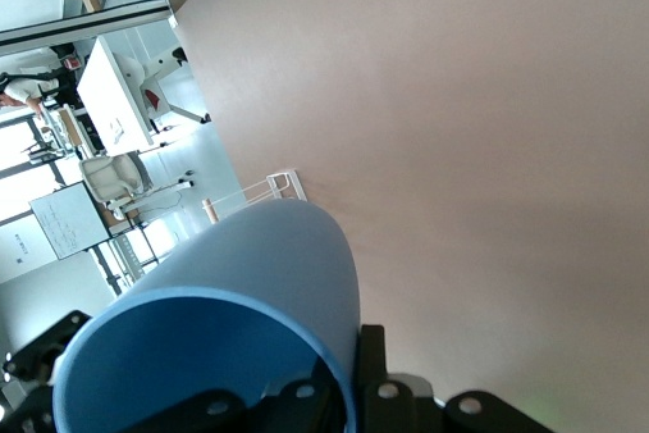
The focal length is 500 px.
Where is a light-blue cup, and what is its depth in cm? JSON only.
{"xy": [254, 300], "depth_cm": 11.0}
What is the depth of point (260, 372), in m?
0.186
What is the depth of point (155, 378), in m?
0.163
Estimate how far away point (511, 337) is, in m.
0.678
